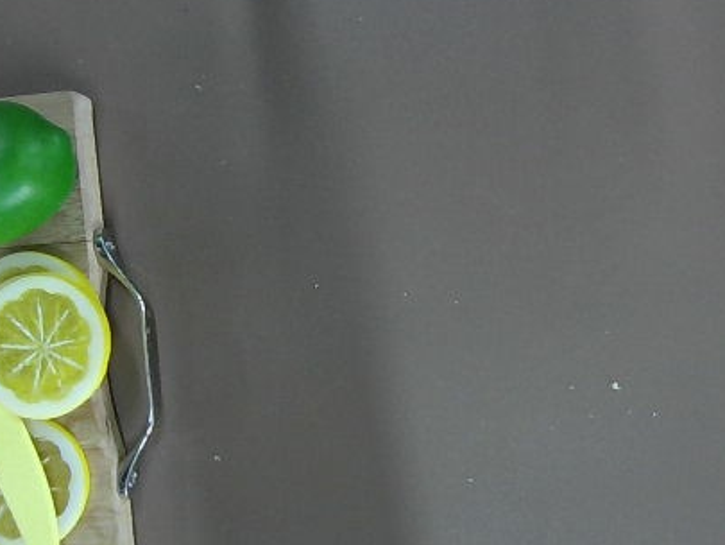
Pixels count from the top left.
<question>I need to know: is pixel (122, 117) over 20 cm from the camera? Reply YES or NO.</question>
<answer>YES</answer>
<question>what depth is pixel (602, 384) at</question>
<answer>about 34.9 cm</answer>
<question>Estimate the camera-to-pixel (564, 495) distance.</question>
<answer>about 35.3 cm</answer>
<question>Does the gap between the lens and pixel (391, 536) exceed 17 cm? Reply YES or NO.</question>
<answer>YES</answer>
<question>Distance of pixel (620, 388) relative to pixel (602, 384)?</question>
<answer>about 0.8 cm</answer>
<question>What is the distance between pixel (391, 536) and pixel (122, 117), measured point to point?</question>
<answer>about 22.0 cm</answer>
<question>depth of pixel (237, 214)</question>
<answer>about 36.8 cm</answer>
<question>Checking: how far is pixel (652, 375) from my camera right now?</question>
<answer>about 34.6 cm</answer>
